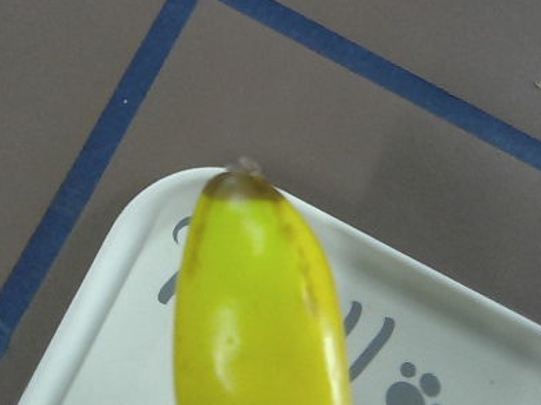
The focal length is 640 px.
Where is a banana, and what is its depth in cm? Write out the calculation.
Location: (261, 369)
Edges: (177, 301), (337, 301)
Size in the image = 337 − 177 = 160 px
Physical size ≈ 3.5 cm
Depth = focal length × physical size / size in the image = 640 × 3.5 / 160 = 14.0 cm
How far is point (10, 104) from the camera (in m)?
0.212
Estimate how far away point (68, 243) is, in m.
0.206
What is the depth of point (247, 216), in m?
0.142
